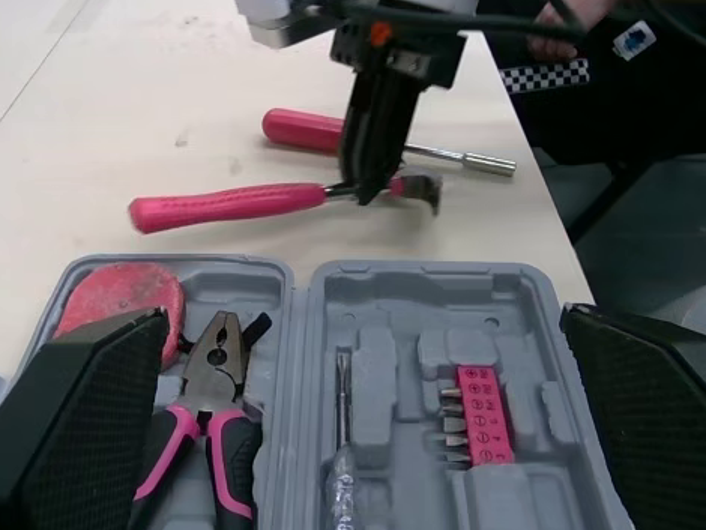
Looking at this photo, what's the depth of the surface at column 418, row 200, in cm?

35

Depth estimate for the hammer at column 226, row 206, please. (in cm)

32

What's the depth of the pink-handled screwdriver at column 305, row 131 in this frame, in cm?

38

